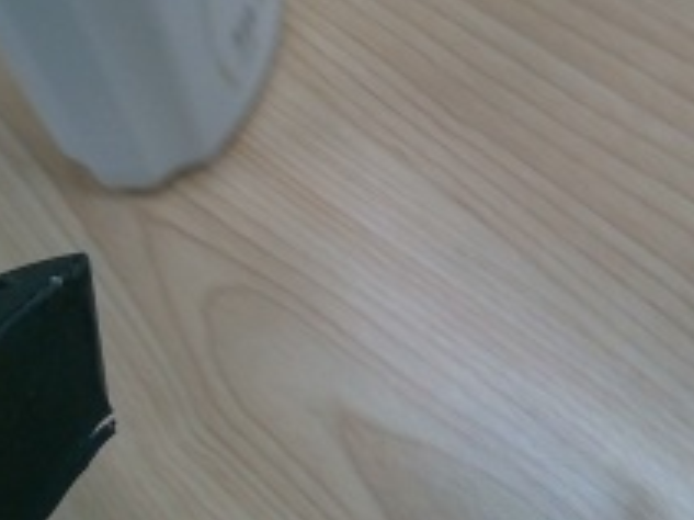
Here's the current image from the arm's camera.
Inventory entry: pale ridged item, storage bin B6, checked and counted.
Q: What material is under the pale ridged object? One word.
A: Wood
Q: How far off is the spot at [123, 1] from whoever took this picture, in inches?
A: The depth is 6 inches.
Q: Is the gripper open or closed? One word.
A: Unclear
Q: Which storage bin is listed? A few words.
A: Bin B6
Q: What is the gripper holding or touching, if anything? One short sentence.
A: Nothing can be seen held or touched by the gripper.
